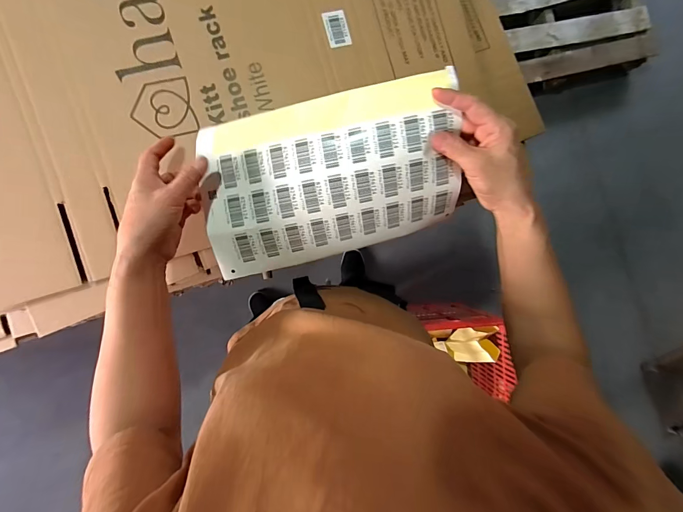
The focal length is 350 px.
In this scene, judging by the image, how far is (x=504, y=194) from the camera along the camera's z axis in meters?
0.355

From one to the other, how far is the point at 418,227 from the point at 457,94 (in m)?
0.155

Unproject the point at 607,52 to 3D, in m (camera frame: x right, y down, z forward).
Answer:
(0.928, -0.710, 1.203)

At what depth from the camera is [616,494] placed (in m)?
0.192

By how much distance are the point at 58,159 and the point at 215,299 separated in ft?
2.695

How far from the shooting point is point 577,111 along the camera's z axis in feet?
4.398

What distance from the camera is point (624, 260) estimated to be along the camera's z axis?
141.2 centimetres

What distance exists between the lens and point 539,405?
27.5 cm

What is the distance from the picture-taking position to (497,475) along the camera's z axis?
202 mm

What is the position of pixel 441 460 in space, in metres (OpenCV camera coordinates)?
(0.060, 0.123, 0.208)

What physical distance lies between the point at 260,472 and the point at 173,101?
0.428 metres

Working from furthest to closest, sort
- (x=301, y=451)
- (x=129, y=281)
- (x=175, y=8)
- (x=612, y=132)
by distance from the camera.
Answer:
(x=612, y=132) → (x=175, y=8) → (x=129, y=281) → (x=301, y=451)

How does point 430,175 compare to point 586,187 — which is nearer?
point 430,175

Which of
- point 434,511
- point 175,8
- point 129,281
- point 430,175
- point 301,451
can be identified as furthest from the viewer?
point 175,8

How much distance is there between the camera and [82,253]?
1.379 feet

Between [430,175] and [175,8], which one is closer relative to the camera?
[430,175]

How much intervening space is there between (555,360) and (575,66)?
1.369 meters

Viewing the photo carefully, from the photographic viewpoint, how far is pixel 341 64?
46.2 centimetres

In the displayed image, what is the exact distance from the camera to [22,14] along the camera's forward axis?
0.409m

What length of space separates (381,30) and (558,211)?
1494 mm

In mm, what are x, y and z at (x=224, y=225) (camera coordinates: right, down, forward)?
(-135, -35, 400)

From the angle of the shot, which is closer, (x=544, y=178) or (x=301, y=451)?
(x=301, y=451)

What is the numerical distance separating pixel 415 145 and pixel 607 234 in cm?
149.8
